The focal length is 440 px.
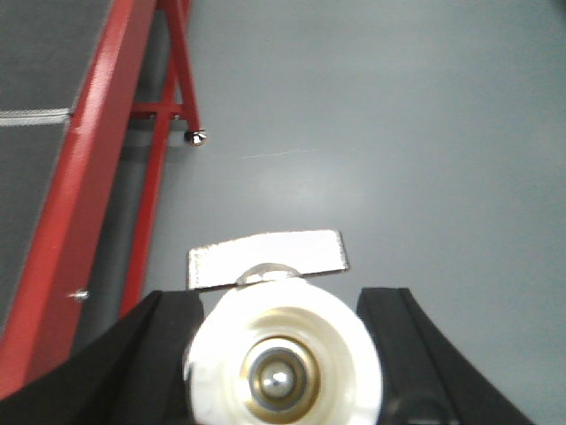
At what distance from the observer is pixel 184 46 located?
1217 mm

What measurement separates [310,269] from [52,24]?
63.2cm

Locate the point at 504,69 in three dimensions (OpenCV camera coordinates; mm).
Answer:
(919, -490, 1746)

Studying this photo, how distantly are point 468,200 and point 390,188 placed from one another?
244mm

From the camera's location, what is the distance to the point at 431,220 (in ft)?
4.48

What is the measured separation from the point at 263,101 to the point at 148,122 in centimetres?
43.1

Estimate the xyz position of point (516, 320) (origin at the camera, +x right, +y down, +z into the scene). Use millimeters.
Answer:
(671, 352, 1210)

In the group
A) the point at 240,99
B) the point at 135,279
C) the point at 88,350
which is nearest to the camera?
the point at 88,350

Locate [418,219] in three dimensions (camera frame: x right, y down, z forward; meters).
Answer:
(0.454, 0.081, 1.364)

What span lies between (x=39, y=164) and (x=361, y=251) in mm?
980

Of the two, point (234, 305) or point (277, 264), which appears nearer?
point (234, 305)

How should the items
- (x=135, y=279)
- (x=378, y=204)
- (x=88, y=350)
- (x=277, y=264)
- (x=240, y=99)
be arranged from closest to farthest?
(x=88, y=350) < (x=277, y=264) < (x=135, y=279) < (x=378, y=204) < (x=240, y=99)

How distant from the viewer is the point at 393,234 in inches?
52.93

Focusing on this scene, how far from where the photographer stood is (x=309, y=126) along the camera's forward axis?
5.140 ft

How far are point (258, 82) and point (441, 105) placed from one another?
69.2cm

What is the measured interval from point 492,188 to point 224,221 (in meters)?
0.87

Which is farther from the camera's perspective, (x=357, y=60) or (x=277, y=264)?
(x=357, y=60)

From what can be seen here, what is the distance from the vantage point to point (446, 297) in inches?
48.82

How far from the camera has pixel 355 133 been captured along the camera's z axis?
1552 millimetres

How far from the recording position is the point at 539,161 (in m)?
1.50

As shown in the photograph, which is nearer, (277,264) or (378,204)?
(277,264)

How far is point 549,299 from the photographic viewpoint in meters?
1.24

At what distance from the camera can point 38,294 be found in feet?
1.38
